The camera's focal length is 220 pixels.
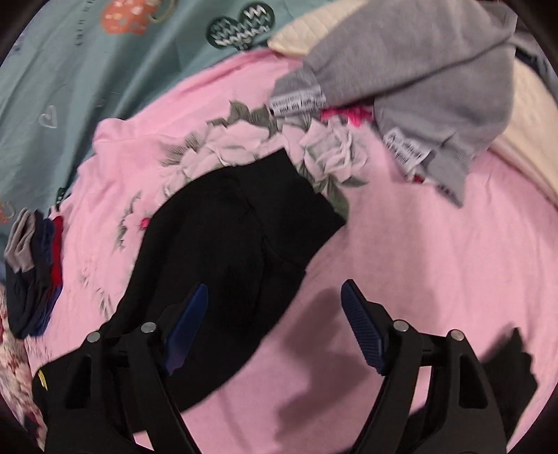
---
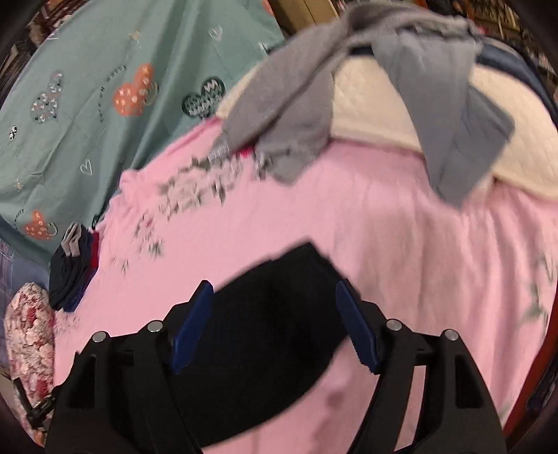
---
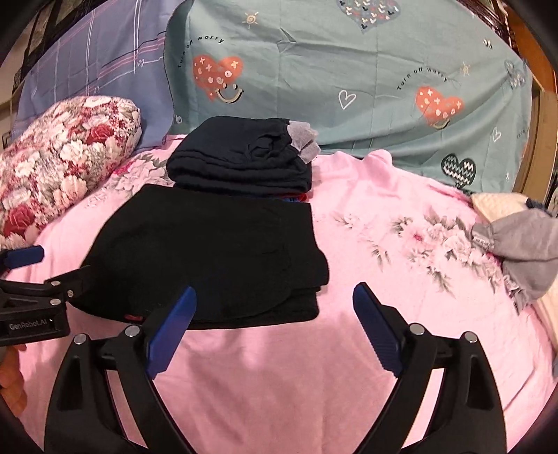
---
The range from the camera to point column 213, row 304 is 0.188 m.
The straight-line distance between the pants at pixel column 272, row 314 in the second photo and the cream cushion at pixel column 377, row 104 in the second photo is 0.278 m.
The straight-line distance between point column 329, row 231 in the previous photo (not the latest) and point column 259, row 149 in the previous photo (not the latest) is 0.219 m.
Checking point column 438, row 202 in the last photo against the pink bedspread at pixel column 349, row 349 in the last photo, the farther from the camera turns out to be point column 438, row 202 in the last photo.
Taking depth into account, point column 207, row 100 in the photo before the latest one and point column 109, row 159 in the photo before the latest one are 0.344 m apart.
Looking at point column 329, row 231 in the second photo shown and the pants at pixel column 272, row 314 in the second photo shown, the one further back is point column 329, row 231 in the second photo shown.
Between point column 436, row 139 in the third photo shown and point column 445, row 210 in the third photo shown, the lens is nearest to point column 445, row 210 in the third photo shown.
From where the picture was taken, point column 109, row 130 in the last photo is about 0.356 m away.
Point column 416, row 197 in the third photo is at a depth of 0.363 m.
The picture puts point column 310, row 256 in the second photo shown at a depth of 0.206 m.
